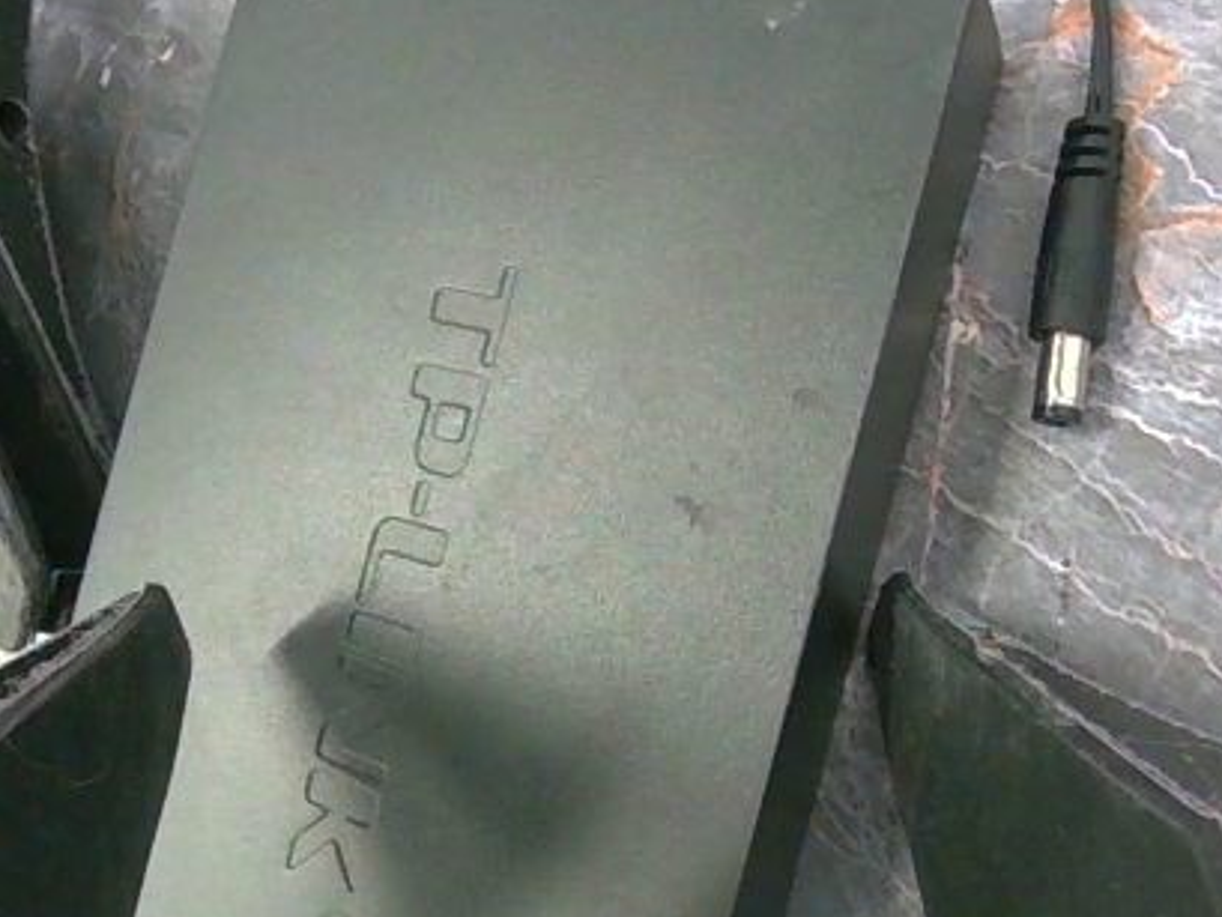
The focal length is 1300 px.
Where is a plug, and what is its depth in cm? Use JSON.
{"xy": [1080, 240], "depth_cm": 14.4}
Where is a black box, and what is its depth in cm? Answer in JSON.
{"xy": [578, 198], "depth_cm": 15.1}
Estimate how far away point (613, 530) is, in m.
0.14
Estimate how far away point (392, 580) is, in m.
0.16
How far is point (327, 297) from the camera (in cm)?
16.6
